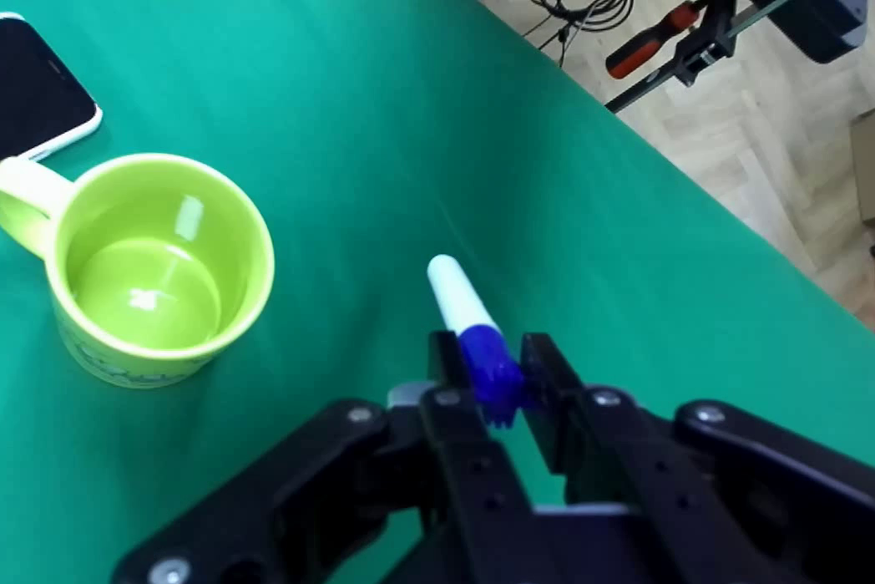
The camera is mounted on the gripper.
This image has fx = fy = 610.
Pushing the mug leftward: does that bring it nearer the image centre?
No
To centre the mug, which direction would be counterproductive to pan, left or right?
Right
